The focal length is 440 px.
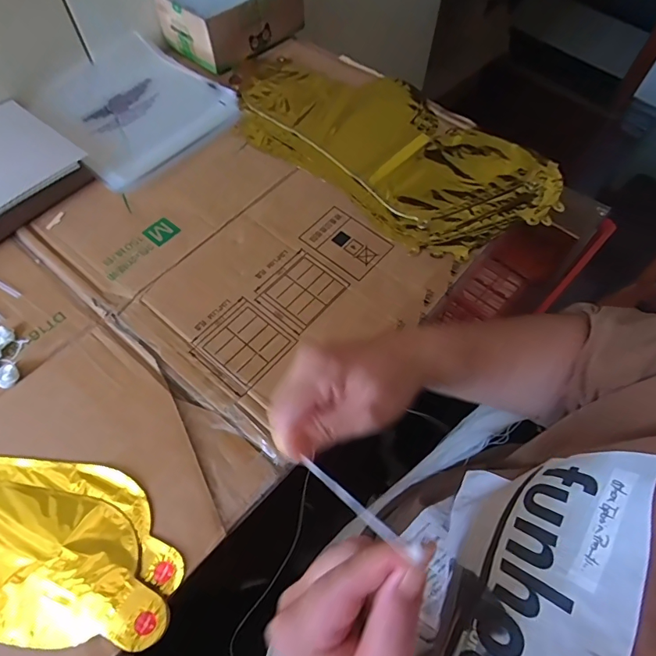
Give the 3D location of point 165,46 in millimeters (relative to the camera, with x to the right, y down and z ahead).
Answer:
(-256, -442, 713)

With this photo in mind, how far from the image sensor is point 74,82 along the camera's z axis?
64.2cm

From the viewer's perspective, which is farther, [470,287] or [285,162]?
[470,287]

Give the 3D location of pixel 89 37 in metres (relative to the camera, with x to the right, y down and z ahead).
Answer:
(-0.336, -0.408, 0.636)

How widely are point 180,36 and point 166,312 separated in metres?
0.471

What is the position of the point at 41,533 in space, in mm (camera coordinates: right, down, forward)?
(-234, 167, 344)

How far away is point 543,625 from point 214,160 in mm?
567

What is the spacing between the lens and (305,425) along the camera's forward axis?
0.257 metres

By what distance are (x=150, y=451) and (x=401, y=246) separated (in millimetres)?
344

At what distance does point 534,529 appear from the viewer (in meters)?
0.258

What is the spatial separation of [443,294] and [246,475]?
27.9 cm

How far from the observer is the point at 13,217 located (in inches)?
20.42

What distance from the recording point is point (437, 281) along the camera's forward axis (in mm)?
493

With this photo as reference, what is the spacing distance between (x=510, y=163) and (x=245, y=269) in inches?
14.78

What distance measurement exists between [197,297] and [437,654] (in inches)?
14.67

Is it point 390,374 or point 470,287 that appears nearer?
point 390,374

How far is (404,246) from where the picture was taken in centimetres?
51.5

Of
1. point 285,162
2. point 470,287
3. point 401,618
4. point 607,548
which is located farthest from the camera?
point 470,287

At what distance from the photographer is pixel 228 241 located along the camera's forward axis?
19.78 inches

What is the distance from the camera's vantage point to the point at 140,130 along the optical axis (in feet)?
1.933

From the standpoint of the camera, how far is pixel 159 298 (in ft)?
1.523

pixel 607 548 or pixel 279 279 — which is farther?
pixel 279 279

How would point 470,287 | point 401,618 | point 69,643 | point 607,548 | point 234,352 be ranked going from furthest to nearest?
point 470,287 → point 234,352 → point 69,643 → point 607,548 → point 401,618
